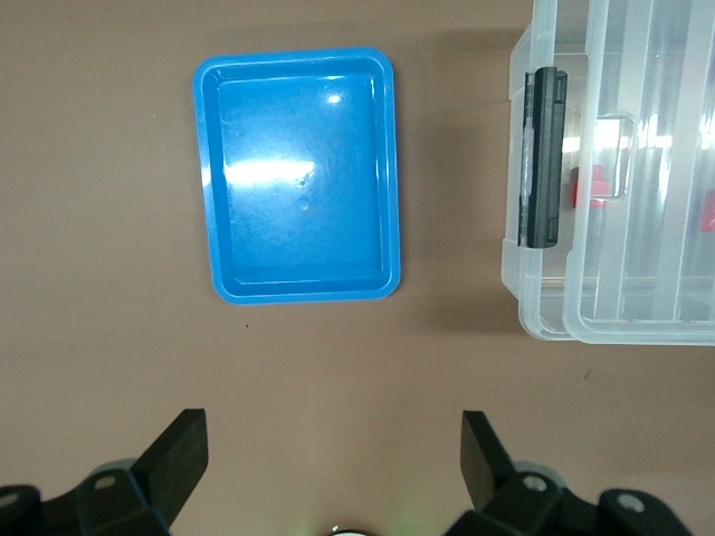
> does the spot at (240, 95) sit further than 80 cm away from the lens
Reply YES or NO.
NO
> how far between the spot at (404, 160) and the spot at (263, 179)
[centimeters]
Best guess: 20.2 cm.
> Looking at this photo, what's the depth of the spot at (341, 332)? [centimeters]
Roughly 65.0 cm from the viewpoint.
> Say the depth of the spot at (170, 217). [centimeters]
Close to 62.3 cm.
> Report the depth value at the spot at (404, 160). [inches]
Maybe 23.9 in.
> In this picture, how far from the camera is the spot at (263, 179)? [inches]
Its depth is about 24.1 in.
